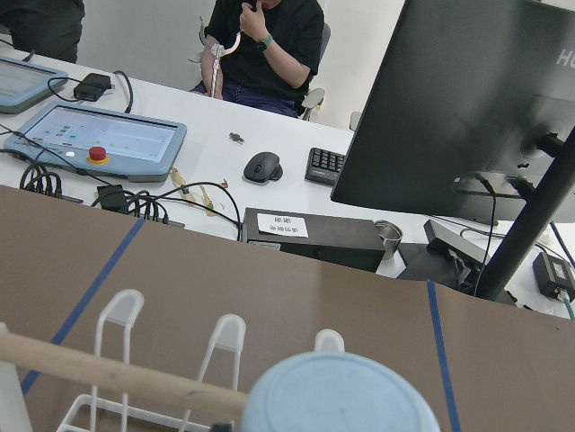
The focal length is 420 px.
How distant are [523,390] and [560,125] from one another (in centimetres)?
35.6

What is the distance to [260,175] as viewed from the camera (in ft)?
2.840

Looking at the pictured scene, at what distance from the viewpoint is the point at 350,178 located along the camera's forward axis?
600 mm

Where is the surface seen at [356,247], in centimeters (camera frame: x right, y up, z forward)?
(10.8, -5.2, 66.3)

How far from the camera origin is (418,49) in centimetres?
47.9

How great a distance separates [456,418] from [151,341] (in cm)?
31.6

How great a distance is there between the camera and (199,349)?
1.373 ft

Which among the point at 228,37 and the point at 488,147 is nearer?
the point at 488,147

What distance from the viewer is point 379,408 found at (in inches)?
4.71

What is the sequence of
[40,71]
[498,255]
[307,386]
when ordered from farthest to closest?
1. [40,71]
2. [498,255]
3. [307,386]

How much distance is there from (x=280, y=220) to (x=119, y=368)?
48.1 centimetres

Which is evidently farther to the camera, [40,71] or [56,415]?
[40,71]

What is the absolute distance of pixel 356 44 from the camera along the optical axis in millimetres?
2213

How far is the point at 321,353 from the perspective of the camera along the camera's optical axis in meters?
0.132

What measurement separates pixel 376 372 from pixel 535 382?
0.454 m

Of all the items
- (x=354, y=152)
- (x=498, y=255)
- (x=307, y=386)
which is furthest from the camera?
(x=498, y=255)

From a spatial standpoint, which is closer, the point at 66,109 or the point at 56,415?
the point at 56,415

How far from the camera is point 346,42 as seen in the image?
7.256 ft

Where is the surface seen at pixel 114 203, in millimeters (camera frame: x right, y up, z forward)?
(-298, 18, 711)

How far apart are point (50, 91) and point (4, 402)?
945 millimetres

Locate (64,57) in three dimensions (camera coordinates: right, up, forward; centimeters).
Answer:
(-74.3, 52.1, 137.2)

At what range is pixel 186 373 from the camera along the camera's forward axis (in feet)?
1.298

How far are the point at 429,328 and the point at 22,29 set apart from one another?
1486 millimetres
